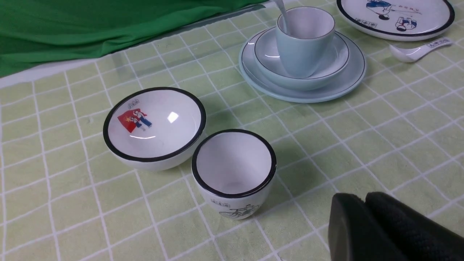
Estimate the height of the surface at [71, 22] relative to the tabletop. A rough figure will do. ~4 cm
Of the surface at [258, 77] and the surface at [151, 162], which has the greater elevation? the surface at [151, 162]
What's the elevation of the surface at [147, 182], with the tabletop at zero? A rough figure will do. ~0 cm
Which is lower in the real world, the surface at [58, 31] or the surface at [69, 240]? the surface at [69, 240]
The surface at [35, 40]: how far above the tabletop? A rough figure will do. ~3 cm
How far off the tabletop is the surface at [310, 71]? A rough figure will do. ~3 cm
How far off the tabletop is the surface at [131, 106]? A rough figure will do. ~4 cm
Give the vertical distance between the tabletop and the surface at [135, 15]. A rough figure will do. ~3 cm
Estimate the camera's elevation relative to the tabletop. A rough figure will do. ~31 cm
